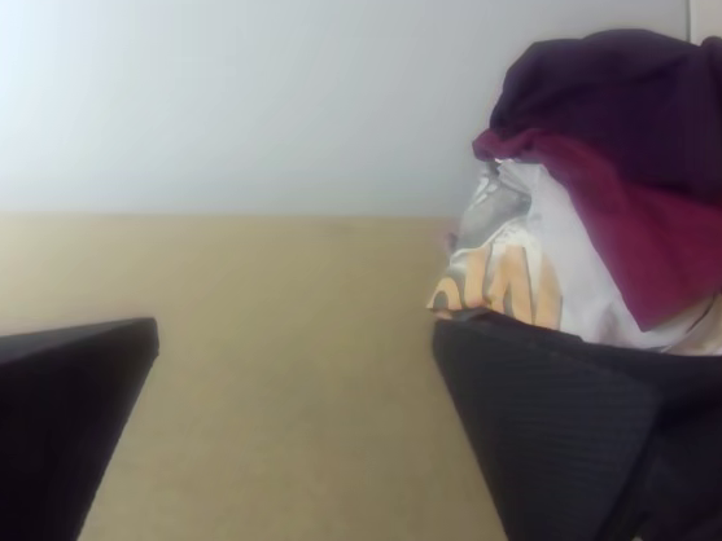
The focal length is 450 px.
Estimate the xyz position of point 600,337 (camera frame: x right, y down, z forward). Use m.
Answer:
(0.142, 0.042, 0.235)

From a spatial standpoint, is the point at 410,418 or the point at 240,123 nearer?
the point at 410,418

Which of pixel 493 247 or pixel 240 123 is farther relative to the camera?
pixel 240 123

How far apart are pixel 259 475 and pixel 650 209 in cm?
26.0

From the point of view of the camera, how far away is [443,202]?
671 mm

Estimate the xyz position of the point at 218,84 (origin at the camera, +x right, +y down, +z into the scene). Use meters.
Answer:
(-0.208, -0.275, 0.595)

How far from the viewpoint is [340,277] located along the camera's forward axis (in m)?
0.428

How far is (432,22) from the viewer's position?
549 millimetres

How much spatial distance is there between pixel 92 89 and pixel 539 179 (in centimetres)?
68.7

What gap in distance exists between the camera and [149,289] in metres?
0.395

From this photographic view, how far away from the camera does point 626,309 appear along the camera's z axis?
0.221 m

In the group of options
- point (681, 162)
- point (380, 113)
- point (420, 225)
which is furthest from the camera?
point (380, 113)

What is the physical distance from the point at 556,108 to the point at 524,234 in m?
0.101

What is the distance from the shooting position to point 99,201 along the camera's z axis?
68.5 cm

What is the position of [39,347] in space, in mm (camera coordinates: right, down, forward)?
(-51, 14, 58)

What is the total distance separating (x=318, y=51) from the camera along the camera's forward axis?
0.572 meters

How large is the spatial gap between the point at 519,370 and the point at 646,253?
0.602 feet

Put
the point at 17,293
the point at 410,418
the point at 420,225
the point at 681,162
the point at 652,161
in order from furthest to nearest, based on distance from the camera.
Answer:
1. the point at 420,225
2. the point at 17,293
3. the point at 410,418
4. the point at 652,161
5. the point at 681,162

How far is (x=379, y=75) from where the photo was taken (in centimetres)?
58.7

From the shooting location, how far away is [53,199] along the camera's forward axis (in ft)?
2.258

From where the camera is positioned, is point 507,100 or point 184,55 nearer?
point 507,100

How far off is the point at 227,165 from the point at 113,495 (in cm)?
54.8

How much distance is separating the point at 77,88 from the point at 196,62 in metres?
0.236
